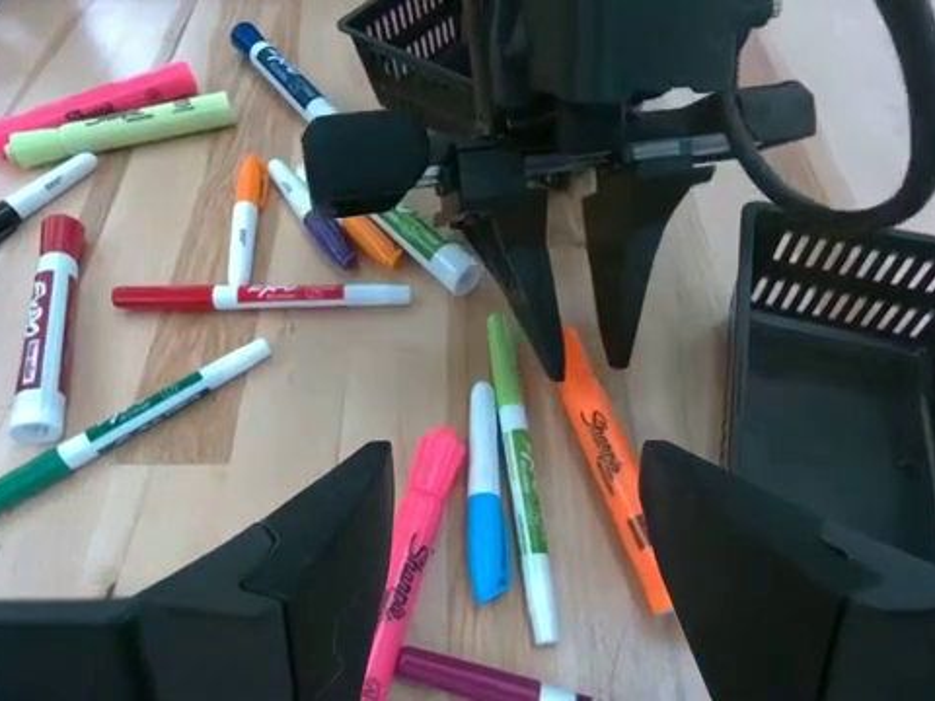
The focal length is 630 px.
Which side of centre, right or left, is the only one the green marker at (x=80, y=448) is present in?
left
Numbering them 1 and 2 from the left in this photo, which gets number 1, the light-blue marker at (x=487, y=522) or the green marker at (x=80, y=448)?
the green marker
